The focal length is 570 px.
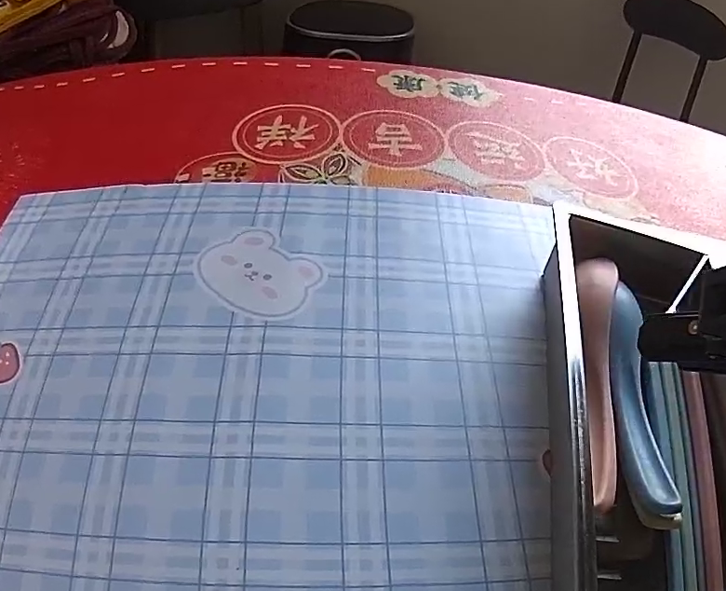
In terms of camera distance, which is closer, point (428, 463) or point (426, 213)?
point (428, 463)

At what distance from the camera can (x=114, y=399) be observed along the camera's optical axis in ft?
0.745

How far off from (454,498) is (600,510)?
0.056m

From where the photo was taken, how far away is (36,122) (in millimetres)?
403

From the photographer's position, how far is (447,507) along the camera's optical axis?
202mm

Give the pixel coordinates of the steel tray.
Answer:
(573, 559)

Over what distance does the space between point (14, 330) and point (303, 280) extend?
0.151 m

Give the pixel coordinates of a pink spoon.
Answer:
[598, 408]

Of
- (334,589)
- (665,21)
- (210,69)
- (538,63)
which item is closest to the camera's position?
(334,589)

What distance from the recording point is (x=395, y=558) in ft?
0.612

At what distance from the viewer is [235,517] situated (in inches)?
7.64

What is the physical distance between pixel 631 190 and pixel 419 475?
0.941ft

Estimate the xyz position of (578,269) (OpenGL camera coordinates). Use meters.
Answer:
(0.103, 0.015, -0.266)

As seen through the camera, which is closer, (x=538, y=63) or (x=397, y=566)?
(x=397, y=566)

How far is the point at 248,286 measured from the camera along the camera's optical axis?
277 millimetres

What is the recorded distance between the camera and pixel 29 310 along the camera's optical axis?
0.261 metres

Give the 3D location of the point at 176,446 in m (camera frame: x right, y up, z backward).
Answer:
(-0.075, -0.056, -0.213)

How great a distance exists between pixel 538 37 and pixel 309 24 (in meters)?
0.490

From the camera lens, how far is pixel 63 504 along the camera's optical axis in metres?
0.192
